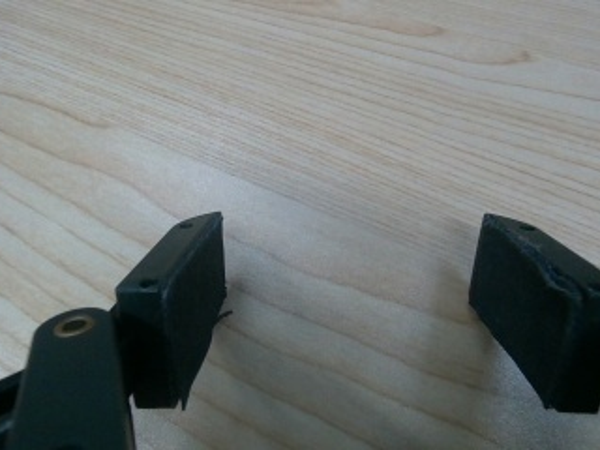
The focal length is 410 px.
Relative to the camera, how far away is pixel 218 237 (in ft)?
0.297

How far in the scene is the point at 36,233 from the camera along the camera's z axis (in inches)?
4.66

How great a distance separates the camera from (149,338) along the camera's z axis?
6.7 centimetres

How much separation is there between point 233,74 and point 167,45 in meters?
0.031

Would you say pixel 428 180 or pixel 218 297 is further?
pixel 428 180

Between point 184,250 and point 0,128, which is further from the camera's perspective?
point 0,128

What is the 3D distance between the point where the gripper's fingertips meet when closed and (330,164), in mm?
30

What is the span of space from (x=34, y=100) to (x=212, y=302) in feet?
0.366

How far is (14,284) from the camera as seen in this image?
4.37 inches

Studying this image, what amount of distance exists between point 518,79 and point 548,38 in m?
0.028

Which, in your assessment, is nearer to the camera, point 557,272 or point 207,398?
point 557,272

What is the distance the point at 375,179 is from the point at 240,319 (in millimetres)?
58

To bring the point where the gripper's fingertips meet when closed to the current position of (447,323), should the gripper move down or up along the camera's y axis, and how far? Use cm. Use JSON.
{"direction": "down", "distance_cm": 1.9}

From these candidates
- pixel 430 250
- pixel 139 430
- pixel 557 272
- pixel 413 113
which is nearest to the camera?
pixel 557 272

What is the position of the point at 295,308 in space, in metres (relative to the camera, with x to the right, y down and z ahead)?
(-0.001, 0.022, 0.106)

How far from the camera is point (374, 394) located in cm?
9.5

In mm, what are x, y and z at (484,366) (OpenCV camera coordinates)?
(45, 34, 97)

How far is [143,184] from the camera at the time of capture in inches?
4.95

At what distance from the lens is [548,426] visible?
9.1cm

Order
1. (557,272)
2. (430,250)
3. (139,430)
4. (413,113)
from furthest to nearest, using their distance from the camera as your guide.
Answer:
(413,113), (430,250), (139,430), (557,272)

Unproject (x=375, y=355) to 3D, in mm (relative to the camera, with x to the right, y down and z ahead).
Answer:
(19, 32, 100)

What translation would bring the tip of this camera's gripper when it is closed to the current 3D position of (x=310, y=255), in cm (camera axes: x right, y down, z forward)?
(-0.8, 0.2, 0.1)

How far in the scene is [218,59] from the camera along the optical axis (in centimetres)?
15.2

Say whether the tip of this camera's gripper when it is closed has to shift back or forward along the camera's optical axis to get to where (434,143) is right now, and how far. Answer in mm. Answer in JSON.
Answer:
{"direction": "forward", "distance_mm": 18}

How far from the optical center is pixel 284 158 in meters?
0.129

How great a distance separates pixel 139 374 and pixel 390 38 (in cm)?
14.4
